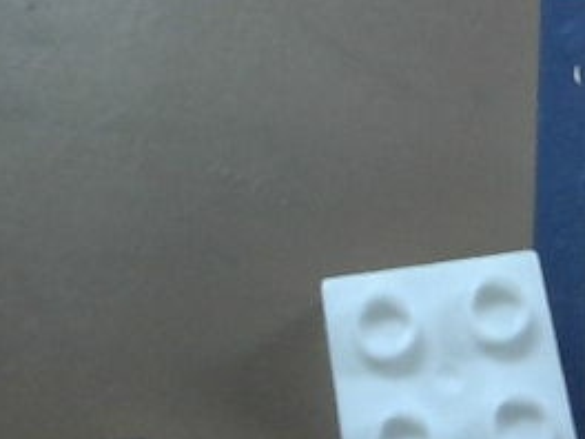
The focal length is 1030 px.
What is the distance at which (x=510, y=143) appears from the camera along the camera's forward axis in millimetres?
175

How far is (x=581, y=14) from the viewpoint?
0.18 meters

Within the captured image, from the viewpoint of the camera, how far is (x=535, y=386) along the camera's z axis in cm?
14.4

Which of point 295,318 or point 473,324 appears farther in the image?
point 295,318

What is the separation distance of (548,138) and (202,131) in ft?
0.20

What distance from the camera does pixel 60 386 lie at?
0.17m

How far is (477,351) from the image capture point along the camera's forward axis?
0.477 ft

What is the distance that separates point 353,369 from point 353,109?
0.05m

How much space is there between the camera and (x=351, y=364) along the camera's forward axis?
0.478 ft

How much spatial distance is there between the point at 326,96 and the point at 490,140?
1.15 inches

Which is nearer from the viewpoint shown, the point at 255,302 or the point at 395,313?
the point at 395,313

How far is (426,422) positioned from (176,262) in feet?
0.17

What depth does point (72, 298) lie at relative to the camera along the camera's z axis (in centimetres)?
16.9

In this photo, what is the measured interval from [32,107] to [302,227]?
0.05m

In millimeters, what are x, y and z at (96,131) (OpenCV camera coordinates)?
(-33, -15, 175)

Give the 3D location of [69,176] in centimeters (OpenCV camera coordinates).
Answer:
(-3.7, -0.7, 17.3)

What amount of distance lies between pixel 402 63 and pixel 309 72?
1.6 cm

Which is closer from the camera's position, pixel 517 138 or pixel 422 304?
pixel 422 304

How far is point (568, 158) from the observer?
0.17m

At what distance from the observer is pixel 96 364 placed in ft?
0.55

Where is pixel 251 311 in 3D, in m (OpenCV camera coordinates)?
(-0.006, 0.015, 0.169)
